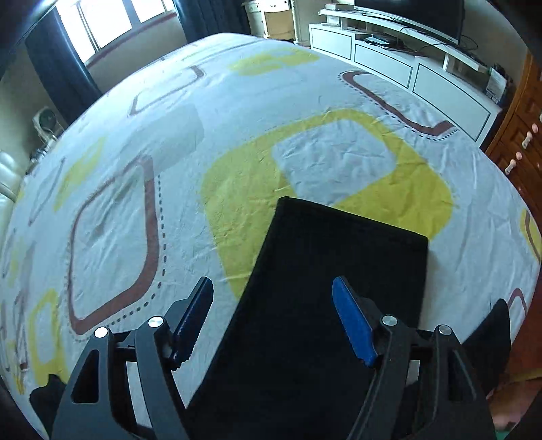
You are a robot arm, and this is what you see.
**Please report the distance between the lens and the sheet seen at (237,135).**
25.4 cm

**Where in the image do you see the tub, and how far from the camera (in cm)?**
no tub visible

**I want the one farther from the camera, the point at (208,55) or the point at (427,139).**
the point at (208,55)

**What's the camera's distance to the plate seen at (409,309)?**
not in this picture

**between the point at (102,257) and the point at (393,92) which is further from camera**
the point at (393,92)

